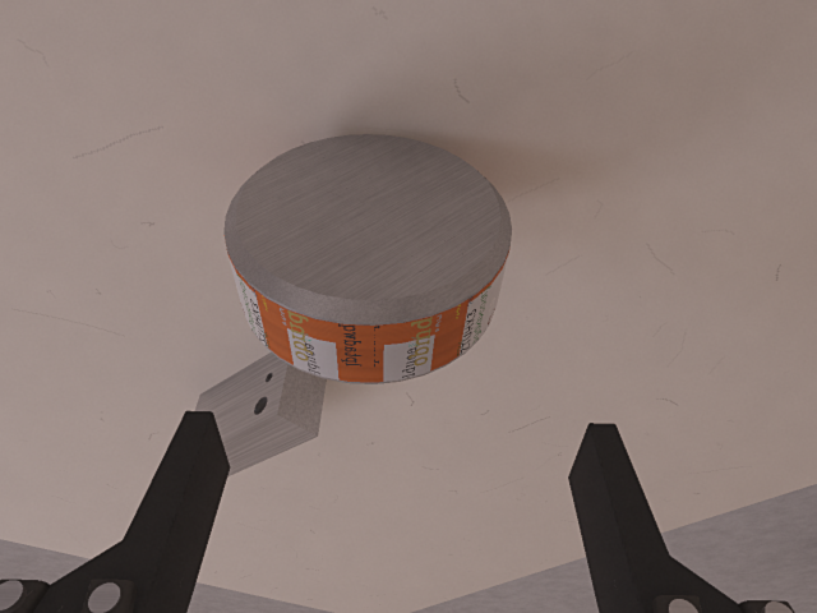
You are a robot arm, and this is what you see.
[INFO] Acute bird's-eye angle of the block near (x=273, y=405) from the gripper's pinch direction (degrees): 42
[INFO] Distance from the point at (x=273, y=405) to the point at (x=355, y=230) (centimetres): 13.0
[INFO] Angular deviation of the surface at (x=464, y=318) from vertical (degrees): 49
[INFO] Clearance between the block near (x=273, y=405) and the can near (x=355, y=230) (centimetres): 8.4
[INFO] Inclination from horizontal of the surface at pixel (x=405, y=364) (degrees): 19
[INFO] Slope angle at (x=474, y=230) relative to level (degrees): 90
